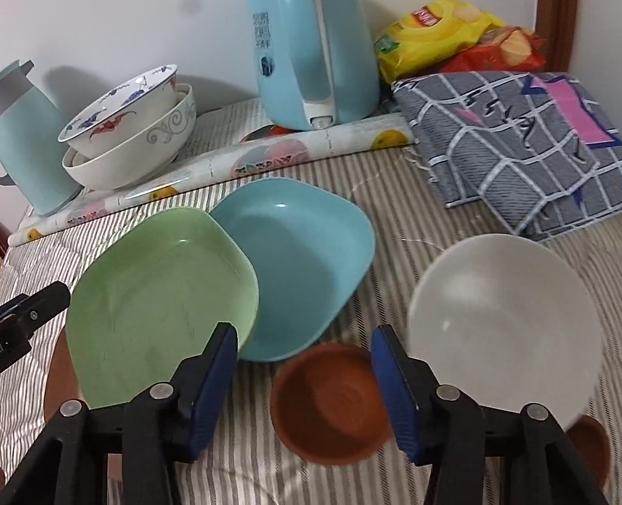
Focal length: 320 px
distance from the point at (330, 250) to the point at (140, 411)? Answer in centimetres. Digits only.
18.9
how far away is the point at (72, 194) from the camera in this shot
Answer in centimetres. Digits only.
37.4
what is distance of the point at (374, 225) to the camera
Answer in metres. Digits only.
0.260
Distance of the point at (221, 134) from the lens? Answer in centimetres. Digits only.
38.3
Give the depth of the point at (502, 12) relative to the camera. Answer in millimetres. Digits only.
334
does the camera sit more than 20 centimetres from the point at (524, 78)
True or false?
true
